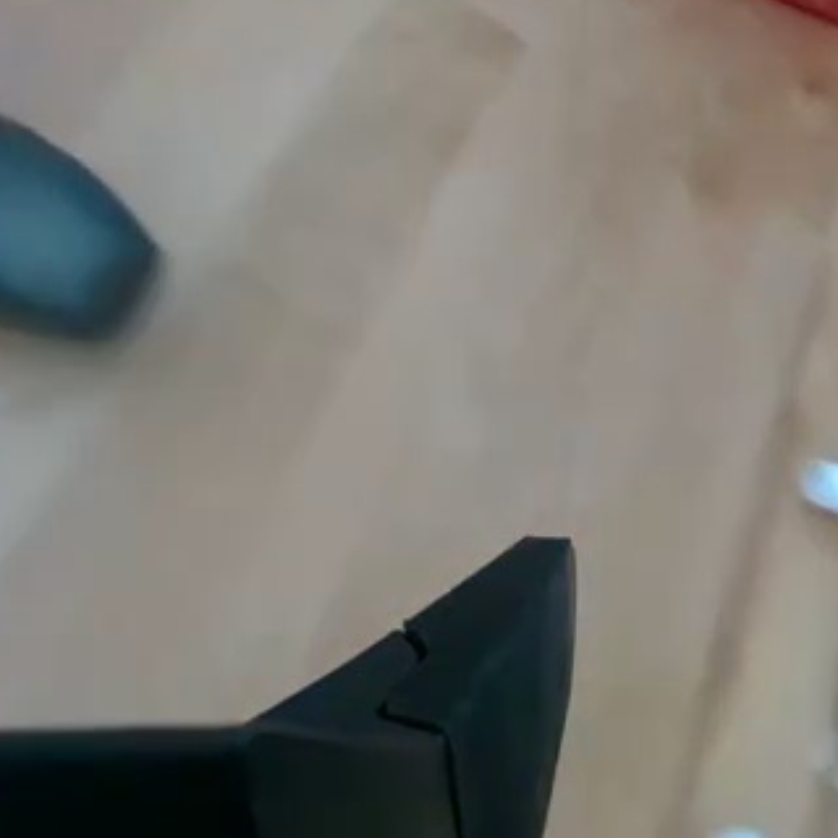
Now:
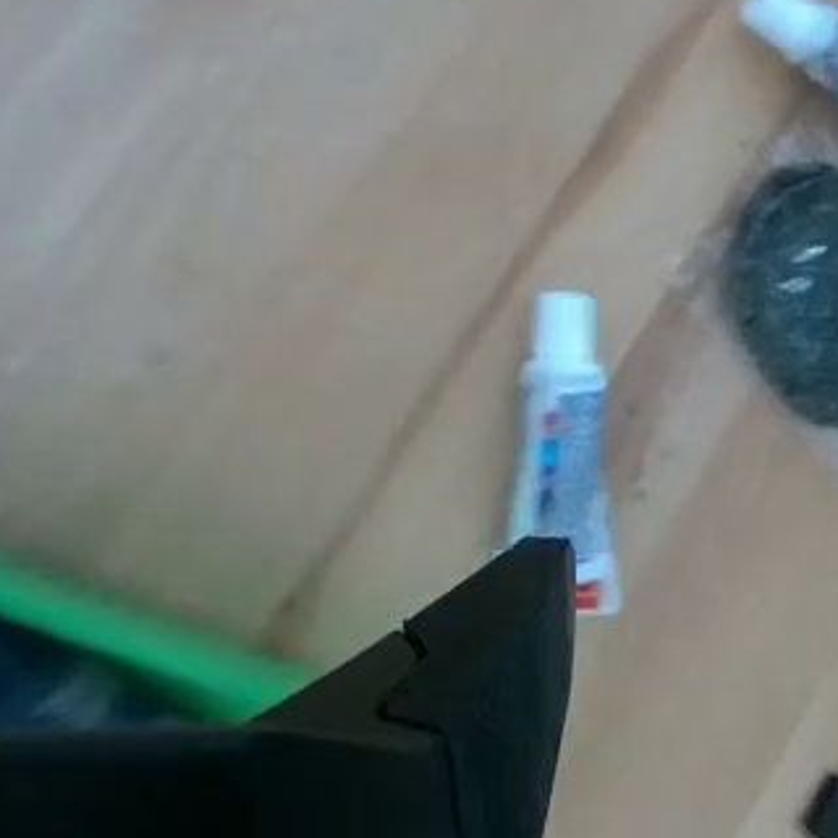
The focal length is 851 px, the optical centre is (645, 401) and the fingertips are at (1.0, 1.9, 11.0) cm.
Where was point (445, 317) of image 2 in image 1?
out of view
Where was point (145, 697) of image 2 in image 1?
out of view
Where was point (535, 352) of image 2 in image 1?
out of view
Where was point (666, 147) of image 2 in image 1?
[777, 643]
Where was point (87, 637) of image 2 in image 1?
out of view
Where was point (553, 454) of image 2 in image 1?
out of view
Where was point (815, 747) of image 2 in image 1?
out of view
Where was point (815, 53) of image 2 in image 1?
out of view
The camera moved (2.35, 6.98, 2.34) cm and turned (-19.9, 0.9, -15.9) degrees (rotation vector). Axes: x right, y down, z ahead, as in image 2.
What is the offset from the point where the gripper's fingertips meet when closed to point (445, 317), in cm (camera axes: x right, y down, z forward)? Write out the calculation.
Match in image 1: out of view, so can't triangulate
Depth by eye ≈ 24.9 cm
Right of the camera = (x − centre x) × depth / focal length = (445 − 645) × 24.9 / 851 = -5.9 cm
Down from the camera = (y − centre y) × depth / focal length = (317 − 401) × 24.9 / 851 = -2.5 cm
Offset = (right, down, depth) − fingertips = (-5.9, -2.5, 24.9) − (1.0, 1.9, 11.0) = (-6.9, -4.4, 13.9) cm
Would closing now pinch that exact spot? no
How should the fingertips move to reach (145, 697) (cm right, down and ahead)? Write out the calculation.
Match in image 1: out of view, so can't triangulate
Depth by eye ≈ 19.8 cm
Right of the camera ≈ -11.8 cm
Down from the camera ≈ 7.0 cm
Offset = (right, down, depth) − fingertips = (-11.8, 7.0, 19.8) − (1.0, 1.9, 11.0) = (-12.8, 5.1, 8.8) cm
Would closing now pinch that exact spot? no
